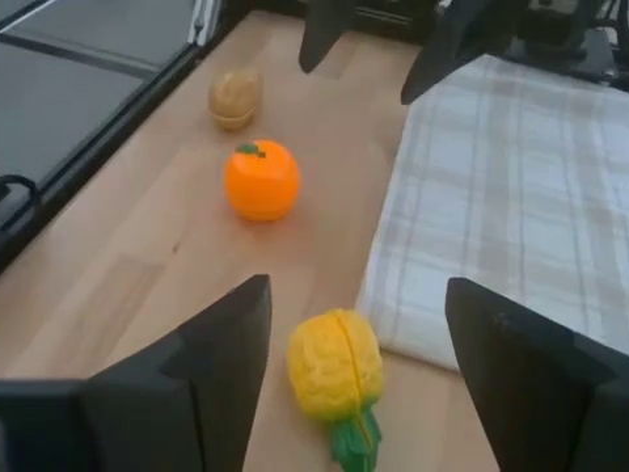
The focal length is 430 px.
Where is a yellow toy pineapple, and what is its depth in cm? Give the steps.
Pixel: (334, 361)
Opposite edges: (295, 390), (381, 390)
Apparent size = 381 - 295 = 86 px
Actual size ~ 4.2 cm
Distance = focal length * actual size / apparent size = 430 * 4.2 / 86 = 21.0 cm
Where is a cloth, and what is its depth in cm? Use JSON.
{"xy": [561, 198], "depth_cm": 34.3}
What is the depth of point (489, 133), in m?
0.388
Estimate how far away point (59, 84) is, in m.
1.700
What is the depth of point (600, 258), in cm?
30.6
